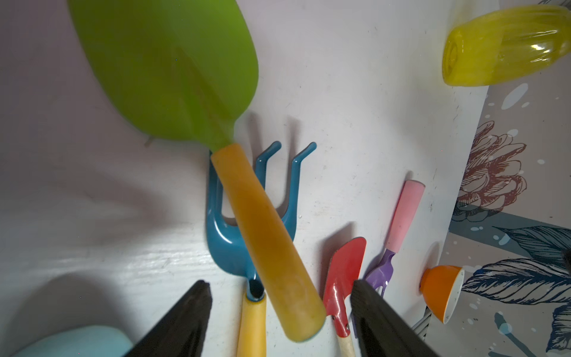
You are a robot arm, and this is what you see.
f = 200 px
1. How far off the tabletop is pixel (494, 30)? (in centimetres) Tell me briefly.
It's 5.2 cm up.
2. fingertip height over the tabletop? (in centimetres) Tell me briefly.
I'd estimate 6.0 cm.
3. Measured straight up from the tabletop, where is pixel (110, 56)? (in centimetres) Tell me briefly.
Its height is 0.0 cm.
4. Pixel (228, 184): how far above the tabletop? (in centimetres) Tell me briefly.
Its height is 3.0 cm.
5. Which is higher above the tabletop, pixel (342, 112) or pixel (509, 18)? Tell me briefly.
It's pixel (509, 18).
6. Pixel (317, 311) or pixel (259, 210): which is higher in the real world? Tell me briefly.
It's pixel (317, 311).
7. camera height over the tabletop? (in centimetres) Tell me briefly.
The camera is at 12.4 cm.
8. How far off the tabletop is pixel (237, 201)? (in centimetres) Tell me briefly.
It's 3.6 cm up.
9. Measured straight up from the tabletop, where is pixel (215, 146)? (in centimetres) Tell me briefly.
Its height is 1.7 cm.
